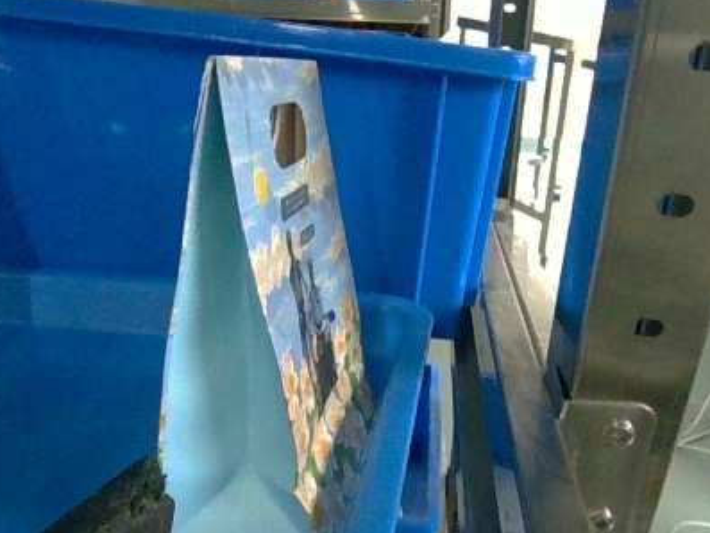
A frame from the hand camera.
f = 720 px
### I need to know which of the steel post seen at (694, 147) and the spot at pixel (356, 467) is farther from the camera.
spot at pixel (356, 467)

